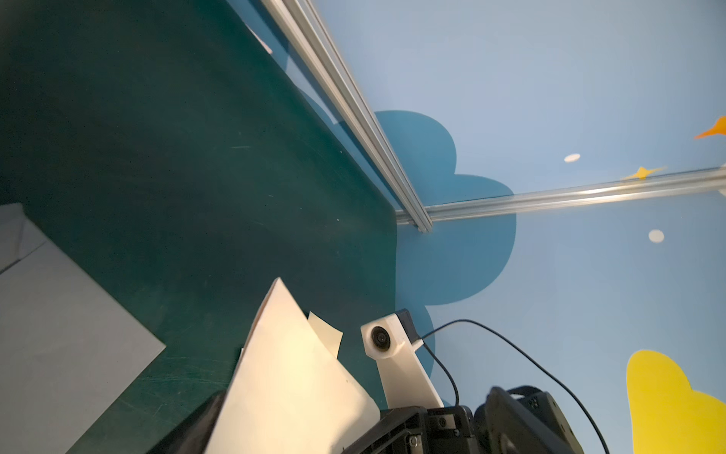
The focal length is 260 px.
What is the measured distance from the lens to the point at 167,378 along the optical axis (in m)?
0.19

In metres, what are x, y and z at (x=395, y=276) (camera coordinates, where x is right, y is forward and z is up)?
(0.090, 0.720, -0.136)

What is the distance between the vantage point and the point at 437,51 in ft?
1.16

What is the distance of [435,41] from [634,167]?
20.73 inches

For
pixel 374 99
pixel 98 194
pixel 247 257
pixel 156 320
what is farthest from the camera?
pixel 374 99

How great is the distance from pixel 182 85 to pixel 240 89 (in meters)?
0.06

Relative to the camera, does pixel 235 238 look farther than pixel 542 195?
No

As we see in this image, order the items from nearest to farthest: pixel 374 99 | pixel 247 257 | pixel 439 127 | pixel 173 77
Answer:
pixel 173 77
pixel 247 257
pixel 374 99
pixel 439 127

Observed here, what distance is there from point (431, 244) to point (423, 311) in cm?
17.9

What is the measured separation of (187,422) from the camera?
0.232 feet

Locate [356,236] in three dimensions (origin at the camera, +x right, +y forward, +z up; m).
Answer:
(-0.014, 0.511, -0.020)

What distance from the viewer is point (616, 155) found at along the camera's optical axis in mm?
519

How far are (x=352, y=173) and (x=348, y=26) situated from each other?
0.22m

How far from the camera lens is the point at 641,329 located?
0.54m

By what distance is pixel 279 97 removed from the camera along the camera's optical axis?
33.3 cm

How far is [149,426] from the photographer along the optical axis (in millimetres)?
174

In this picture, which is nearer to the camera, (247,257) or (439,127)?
(247,257)

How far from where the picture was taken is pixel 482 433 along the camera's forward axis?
19.4 cm

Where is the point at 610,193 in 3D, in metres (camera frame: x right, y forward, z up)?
(0.578, 0.612, 0.071)

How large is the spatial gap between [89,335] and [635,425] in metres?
0.85

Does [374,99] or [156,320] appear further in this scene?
[374,99]

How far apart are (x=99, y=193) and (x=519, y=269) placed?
2.481 ft

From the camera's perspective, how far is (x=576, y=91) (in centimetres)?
39.9
